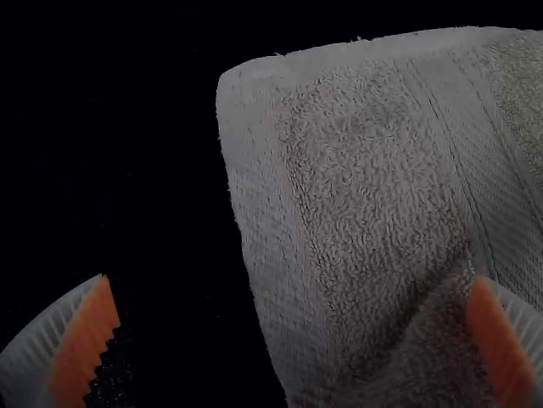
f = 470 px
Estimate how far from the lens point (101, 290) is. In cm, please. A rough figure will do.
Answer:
It's roughly 11cm from the lens.
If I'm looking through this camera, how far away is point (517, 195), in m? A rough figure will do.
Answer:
Looks like 0.14m.
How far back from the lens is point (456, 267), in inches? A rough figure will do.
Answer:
It's roughly 5in from the lens.
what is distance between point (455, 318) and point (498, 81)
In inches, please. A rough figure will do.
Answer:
3in or so.
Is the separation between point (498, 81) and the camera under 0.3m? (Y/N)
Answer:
Y.
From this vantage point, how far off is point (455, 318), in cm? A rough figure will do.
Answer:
Maybe 12cm.
